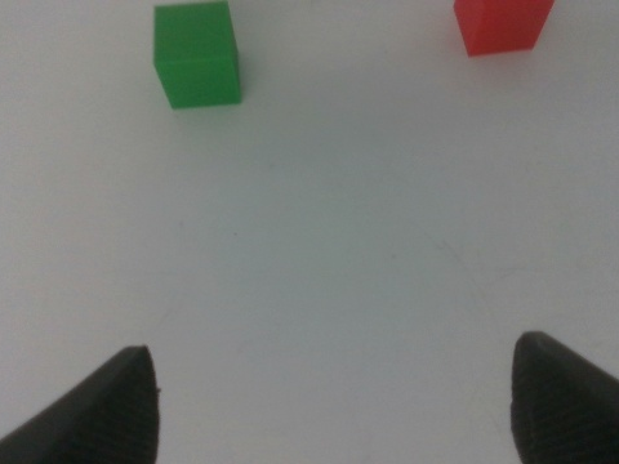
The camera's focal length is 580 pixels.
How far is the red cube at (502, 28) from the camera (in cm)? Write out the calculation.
Actual size ≈ 5.9 cm
Edge pixels: (459, 28), (542, 28)
Size in the image = 542 - 459 = 83 px
Depth = focal length × actual size / size in the image = 580 × 5.9 / 83 = 41.2 cm
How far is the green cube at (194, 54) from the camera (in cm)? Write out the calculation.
Actual size ≈ 5.4 cm
Edge pixels: (153, 58), (236, 51)
Size in the image = √((236 - 153)² + (58 - 51)²) = 83 px
Depth = focal length × actual size / size in the image = 580 × 5.4 / 83 = 37.7 cm
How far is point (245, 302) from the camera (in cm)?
36.7
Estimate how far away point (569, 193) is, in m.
0.390
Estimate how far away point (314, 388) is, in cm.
34.4
